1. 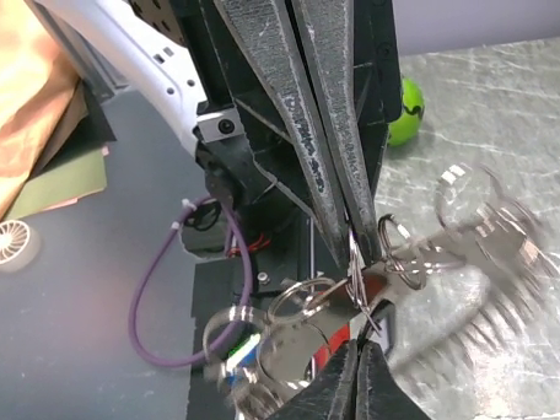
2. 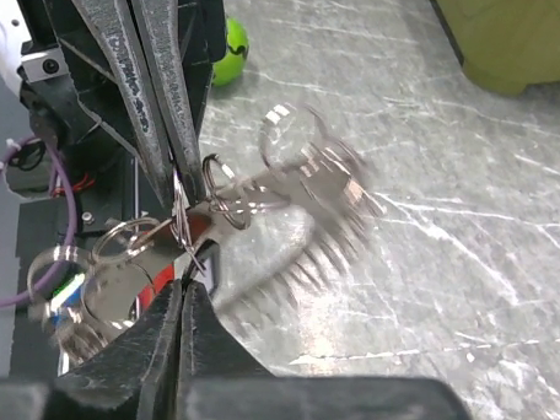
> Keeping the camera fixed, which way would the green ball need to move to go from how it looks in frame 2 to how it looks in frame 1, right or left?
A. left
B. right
B
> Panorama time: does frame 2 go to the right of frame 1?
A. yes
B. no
A
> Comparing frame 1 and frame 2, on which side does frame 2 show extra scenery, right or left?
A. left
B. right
B
